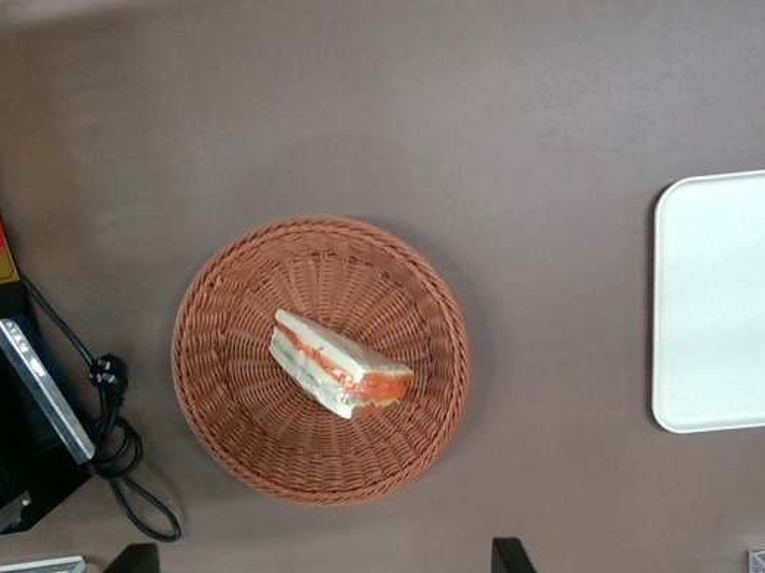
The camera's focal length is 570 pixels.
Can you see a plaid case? no
Give a pixel on a sandwich, and its distance along the optical axis in cm. x=339, y=368, 50cm
